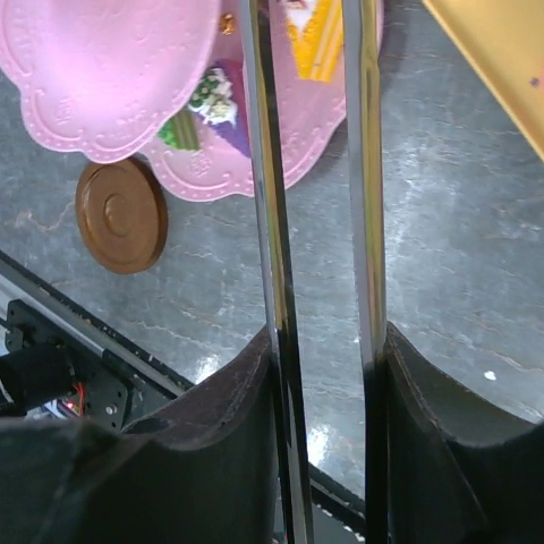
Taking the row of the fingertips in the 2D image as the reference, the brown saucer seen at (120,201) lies above it.
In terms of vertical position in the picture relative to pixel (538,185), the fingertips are further down.
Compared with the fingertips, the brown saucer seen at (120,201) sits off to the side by 0.192 m to the left.
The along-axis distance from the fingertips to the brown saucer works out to 0.252 m.
